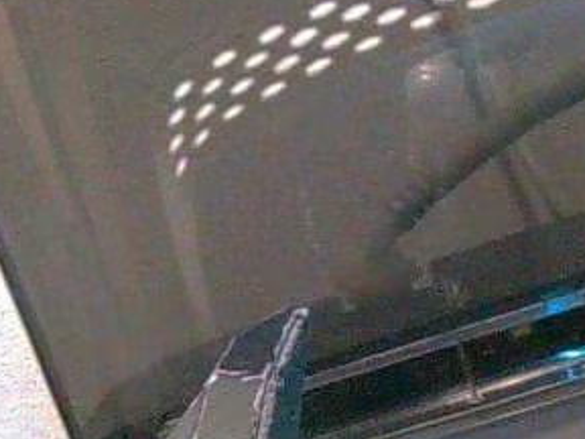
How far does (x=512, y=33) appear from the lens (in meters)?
0.322

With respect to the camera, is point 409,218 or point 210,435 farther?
point 409,218

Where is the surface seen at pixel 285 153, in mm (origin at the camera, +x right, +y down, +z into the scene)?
(-3, -27, 339)

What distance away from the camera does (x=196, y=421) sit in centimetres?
8.4

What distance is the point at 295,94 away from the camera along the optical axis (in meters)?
0.332

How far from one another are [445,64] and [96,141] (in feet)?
0.475

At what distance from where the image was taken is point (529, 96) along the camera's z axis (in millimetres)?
328

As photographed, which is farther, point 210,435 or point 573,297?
point 573,297

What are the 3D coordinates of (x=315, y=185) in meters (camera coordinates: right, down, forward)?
(0.010, -0.014, 0.342)

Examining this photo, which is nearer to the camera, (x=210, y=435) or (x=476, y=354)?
(x=210, y=435)

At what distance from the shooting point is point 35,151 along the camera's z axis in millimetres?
343

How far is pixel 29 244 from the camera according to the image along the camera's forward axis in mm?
352

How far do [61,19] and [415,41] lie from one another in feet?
0.454

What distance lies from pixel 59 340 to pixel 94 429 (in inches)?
1.68

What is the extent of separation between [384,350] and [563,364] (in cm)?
7.4

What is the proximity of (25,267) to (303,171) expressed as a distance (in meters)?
0.124

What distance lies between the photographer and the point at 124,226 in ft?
1.144

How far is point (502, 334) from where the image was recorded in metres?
0.335

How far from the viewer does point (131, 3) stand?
0.324 metres

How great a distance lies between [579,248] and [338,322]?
10.8cm

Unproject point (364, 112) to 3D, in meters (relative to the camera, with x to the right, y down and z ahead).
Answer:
(0.029, -0.043, 0.333)
